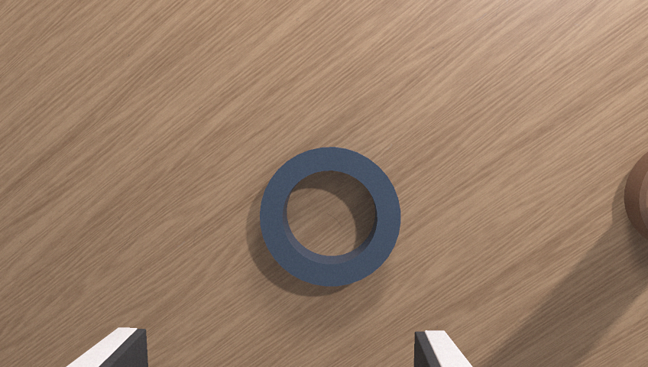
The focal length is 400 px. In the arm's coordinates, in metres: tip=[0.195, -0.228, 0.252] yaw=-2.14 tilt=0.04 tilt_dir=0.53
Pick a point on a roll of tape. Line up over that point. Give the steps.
Roll of tape: at (315, 262)
Going straight down, the gripper lands at: (326, 202)
Gap right in the picture ~ -0.008 m
Gap up in the picture ~ -0.045 m
Picture right, in the arm's axes = (cos(yaw), sin(yaw)) = (cos(-2.14), sin(-2.14)) = (-0.539, -0.842)
Picture up, in the arm's axes = (-sin(yaw), cos(yaw)) = (0.842, -0.539)
Move = gap right * picture right + gap up * picture up = -0.008 * (-0.539, -0.842) + (-0.045) * (0.842, -0.539) = (-0.034, 0.031) m
New position = tip + move = (0.195, -0.228) + (-0.034, 0.031) = (0.161, -0.197) m
Distance to move = sqrt((-0.034)**2 + 0.031**2) = 0.046 m
Lined up before the move (within 0.02 m)? 0.046 >= 0.02, so no
